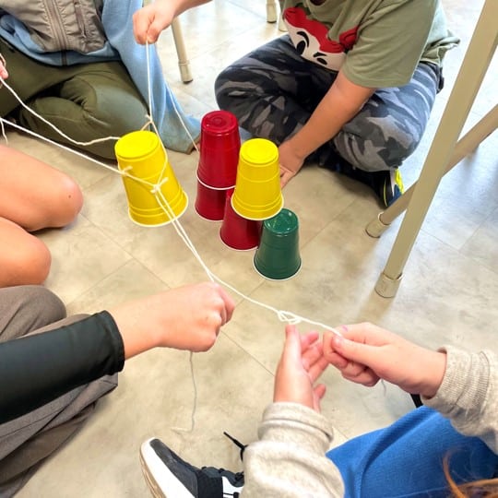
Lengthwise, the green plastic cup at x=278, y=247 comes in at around 0.112m.
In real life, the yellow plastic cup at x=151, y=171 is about 0.133m long.
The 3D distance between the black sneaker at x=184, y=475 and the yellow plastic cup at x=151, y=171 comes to 0.403m.
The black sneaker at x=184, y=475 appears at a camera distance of 0.986m.
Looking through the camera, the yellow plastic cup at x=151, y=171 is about 1.029m away.
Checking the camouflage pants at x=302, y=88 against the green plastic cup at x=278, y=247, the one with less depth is the green plastic cup.
